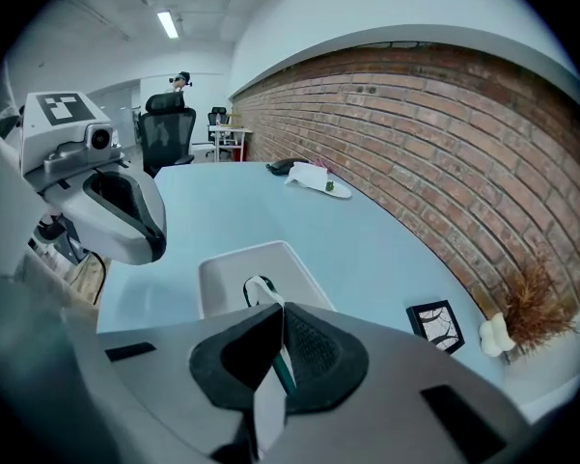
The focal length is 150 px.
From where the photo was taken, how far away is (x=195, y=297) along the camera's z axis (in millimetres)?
172

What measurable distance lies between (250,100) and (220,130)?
0.743 metres

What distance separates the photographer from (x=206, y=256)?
0.226m

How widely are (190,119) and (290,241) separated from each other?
49.02 inches

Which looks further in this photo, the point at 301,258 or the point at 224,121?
the point at 224,121

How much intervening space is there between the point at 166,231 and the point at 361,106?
31.98 inches

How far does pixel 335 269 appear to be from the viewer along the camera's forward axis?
261mm

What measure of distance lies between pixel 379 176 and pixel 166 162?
53.50 inches

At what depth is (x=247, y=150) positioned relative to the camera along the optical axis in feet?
7.000

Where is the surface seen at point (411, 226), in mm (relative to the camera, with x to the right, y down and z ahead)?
(443, -21, 445)

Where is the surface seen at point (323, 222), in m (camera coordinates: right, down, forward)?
(0.086, -0.025, 0.366)

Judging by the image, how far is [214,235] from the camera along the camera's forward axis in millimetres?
264

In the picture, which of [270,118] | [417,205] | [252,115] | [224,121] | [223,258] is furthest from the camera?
[224,121]

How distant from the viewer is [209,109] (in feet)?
8.920

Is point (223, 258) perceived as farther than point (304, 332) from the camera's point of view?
Yes

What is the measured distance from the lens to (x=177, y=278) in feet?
0.603

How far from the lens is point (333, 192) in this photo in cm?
50.5

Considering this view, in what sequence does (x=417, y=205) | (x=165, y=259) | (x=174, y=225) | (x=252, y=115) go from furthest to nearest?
(x=252, y=115)
(x=417, y=205)
(x=174, y=225)
(x=165, y=259)

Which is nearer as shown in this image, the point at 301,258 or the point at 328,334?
the point at 328,334

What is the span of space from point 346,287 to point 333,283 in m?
0.026

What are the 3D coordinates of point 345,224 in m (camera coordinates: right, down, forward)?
(0.148, -0.021, 0.380)

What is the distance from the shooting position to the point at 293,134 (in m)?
0.992

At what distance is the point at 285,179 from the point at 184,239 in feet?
1.330
